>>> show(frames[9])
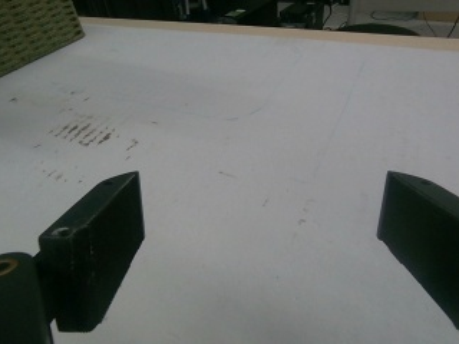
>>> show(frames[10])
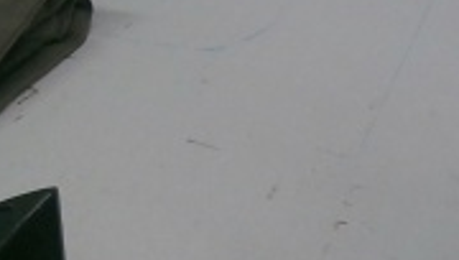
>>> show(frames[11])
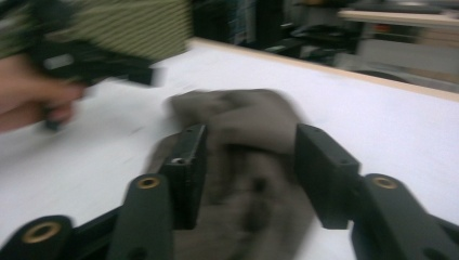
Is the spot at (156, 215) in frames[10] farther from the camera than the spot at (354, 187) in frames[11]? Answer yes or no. yes
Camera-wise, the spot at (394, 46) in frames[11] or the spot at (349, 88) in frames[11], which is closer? the spot at (349, 88) in frames[11]
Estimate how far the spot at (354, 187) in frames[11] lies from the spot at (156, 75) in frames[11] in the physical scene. roughly 24.3 cm
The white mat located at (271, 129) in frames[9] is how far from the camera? roughly 27.1 cm
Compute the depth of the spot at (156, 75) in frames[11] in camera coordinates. roughly 26.7 cm
